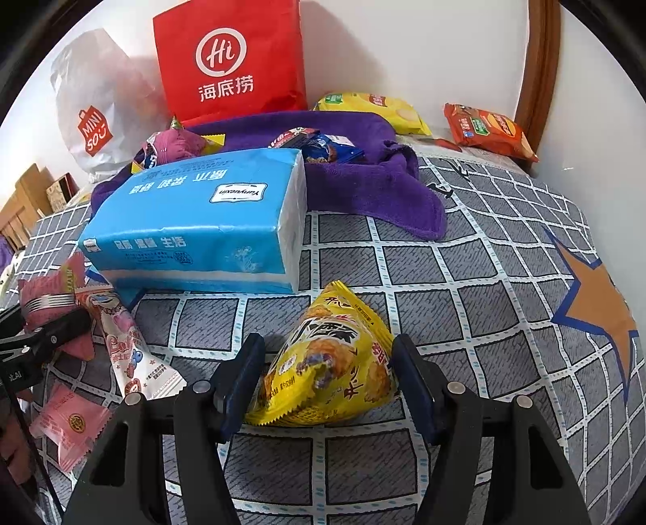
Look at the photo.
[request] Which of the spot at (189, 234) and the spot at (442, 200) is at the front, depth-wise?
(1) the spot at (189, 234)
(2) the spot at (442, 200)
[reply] (1) the spot at (189, 234)
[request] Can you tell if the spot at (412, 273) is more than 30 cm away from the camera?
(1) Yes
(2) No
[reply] (2) No
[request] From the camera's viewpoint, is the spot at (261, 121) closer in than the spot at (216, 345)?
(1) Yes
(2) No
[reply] (2) No
